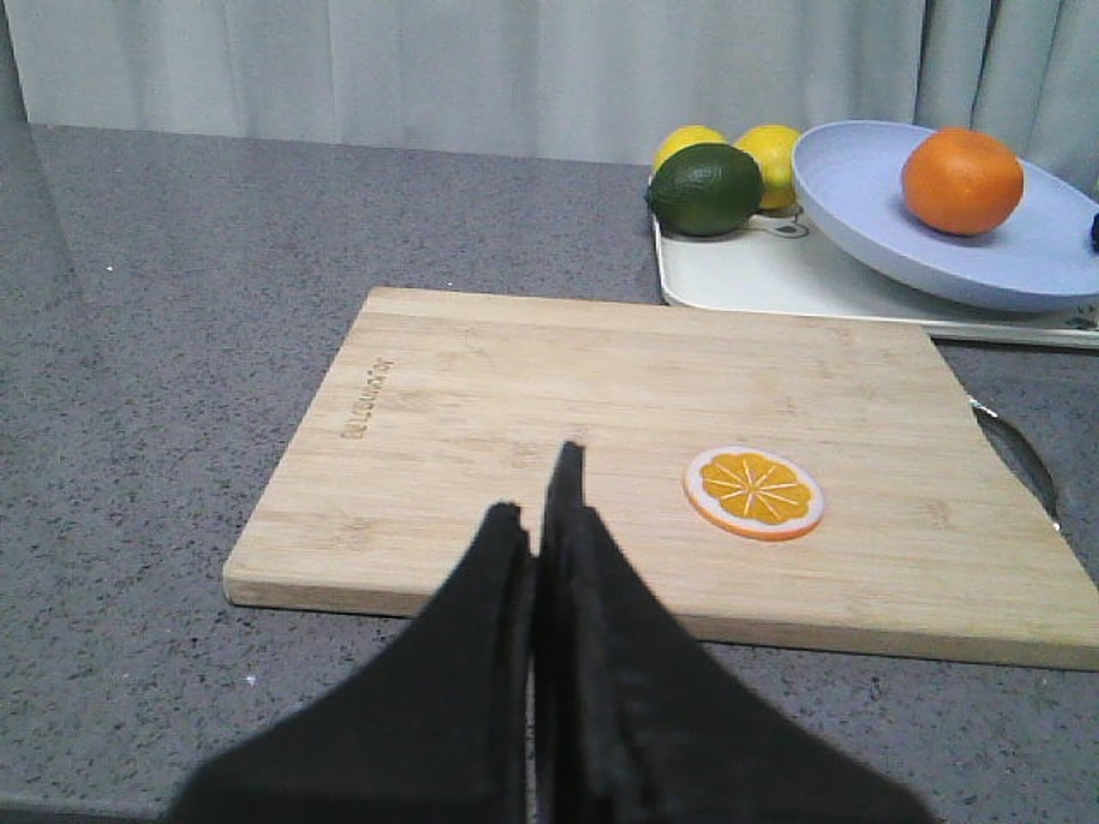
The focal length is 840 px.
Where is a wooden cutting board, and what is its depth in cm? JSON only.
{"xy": [452, 395], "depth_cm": 41.3}
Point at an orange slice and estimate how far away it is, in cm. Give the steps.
Pixel: (749, 490)
Opposite edges: (686, 470), (821, 515)
Apparent size = sqrt((821 - 686)**2 + (515 - 470)**2) = 142 px
Physical size ~ 5.8 cm
Distance from the camera = focal length * physical size / apparent size = 840 * 5.8 / 142 = 34.3 cm
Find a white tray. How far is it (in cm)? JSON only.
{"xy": [749, 270], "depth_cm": 59.3}
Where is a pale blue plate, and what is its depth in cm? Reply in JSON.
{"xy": [1036, 265], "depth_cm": 57.0}
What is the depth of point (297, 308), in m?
0.517
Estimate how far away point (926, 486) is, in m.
0.371
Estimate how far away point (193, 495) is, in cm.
36.7
